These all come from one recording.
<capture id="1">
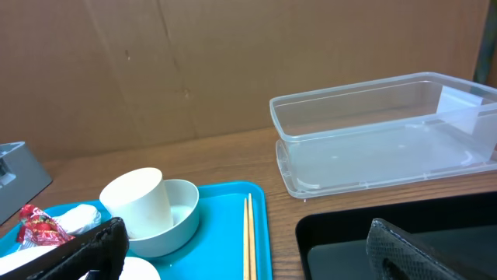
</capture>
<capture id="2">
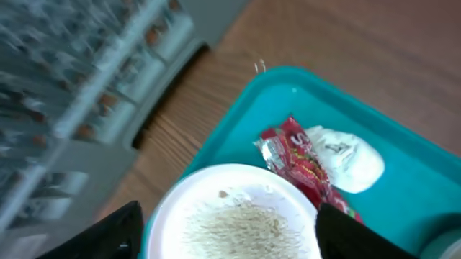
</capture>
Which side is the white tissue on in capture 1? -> Left.
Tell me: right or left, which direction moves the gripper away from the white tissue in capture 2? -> Left.
